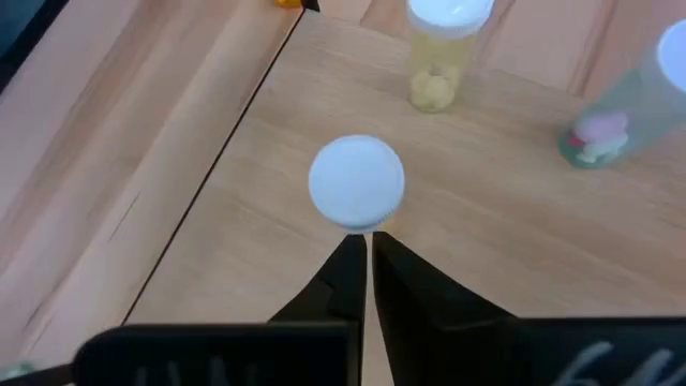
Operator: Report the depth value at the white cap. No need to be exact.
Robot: 93 mm
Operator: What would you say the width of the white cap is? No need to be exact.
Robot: 27 mm
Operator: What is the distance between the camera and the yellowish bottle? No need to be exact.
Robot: 120 mm
